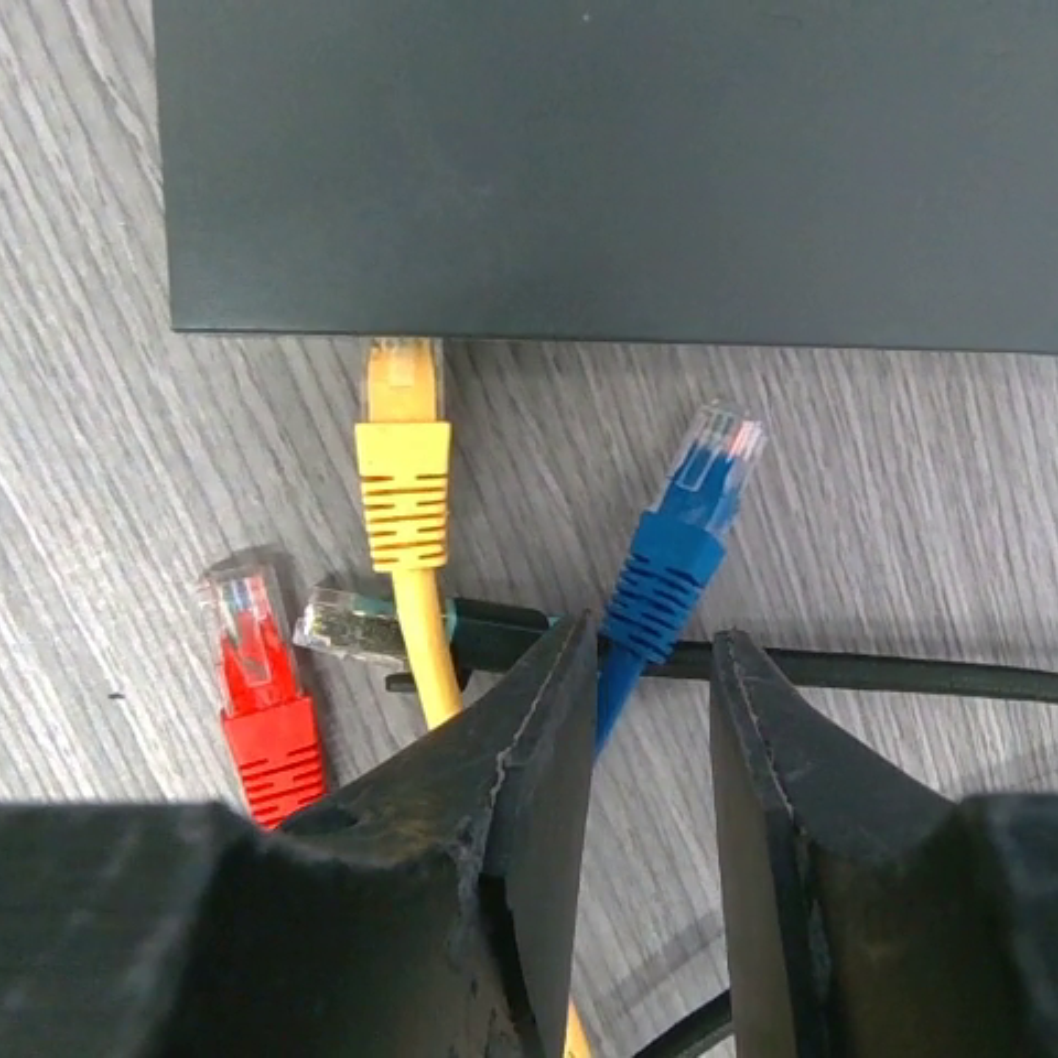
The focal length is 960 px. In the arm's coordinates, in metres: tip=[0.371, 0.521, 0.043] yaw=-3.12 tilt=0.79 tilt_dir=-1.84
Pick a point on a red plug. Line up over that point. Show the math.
Red plug: pixel (270, 728)
Spot straight below the gripper: (630, 628)
Error right in the picture ≈ -0.056 m
Error up in the picture ≈ -0.014 m
Picture right, in the arm's axes = (cos(yaw), sin(yaw)) = (cos(-3.12), sin(-3.12)) = (-1.000, -0.022)
Picture up, in the arm's axes = (-sin(yaw), cos(yaw)) = (0.022, -1.000)
Move = error right * picture right + error up * picture up = -0.056 * (-1.000, -0.022) + (-0.014) * (0.022, -1.000) = (0.056, 0.015) m
Goal = tip + move = (0.371, 0.521) + (0.056, 0.015) = (0.427, 0.536) m
Distance to move = sqrt(0.056^2 + 0.015^2) = 0.058 m
Lined up before the move (within 0.02 m)? 0.058 >= 0.02, so no
